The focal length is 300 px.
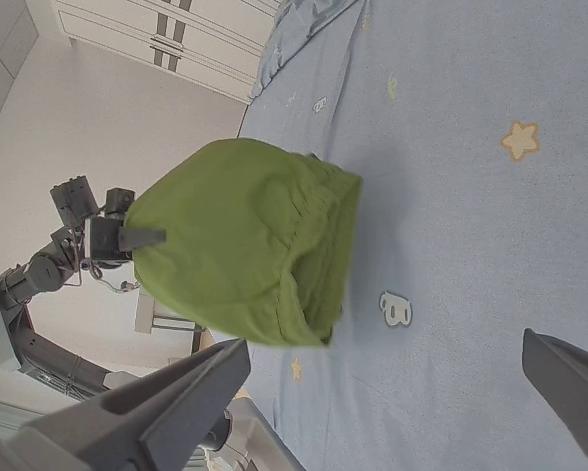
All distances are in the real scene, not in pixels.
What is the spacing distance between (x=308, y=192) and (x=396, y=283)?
131mm

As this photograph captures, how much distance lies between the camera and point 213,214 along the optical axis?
1.059ft

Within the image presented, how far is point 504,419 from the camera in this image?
16.2cm

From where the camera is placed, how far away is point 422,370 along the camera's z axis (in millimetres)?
240

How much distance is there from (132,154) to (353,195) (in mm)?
2920

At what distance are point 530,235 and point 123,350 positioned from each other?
3.881 meters

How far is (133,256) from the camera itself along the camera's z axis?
0.348 metres

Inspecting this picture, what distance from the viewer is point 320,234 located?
29.1 centimetres

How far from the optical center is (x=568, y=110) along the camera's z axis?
146 mm

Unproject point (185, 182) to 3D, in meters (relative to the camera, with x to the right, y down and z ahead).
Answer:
(-0.126, -0.058, 0.342)

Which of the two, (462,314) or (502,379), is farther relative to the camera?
(462,314)

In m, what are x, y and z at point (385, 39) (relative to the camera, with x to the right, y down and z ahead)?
(0.135, -0.319, 0.402)

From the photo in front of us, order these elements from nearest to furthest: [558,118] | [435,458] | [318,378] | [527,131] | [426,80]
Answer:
1. [558,118]
2. [527,131]
3. [435,458]
4. [426,80]
5. [318,378]

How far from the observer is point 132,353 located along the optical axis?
3211mm

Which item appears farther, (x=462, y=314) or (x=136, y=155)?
(x=136, y=155)

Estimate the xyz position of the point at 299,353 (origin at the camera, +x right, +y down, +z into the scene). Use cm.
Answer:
(0.3, 17.7, 44.4)

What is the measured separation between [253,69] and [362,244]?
1984 mm

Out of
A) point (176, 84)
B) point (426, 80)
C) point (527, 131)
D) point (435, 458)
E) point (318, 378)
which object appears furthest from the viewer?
point (176, 84)

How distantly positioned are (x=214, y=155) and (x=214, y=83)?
225.7cm

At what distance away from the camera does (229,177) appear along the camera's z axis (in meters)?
0.329

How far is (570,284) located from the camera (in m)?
0.139

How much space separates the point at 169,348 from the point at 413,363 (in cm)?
371.5
